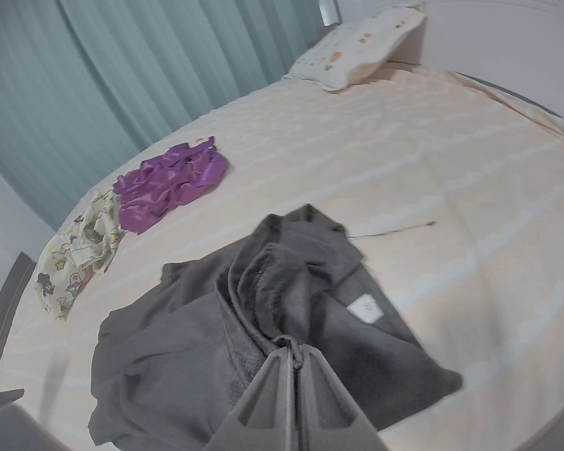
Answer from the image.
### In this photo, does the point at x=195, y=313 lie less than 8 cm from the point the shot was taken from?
no

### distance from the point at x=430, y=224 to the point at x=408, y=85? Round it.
52 cm

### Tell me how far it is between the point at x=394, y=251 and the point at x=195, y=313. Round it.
17 cm

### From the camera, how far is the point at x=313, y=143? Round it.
34 cm

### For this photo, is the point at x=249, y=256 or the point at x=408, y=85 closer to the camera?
the point at x=249, y=256

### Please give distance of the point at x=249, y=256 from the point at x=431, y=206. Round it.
18 cm

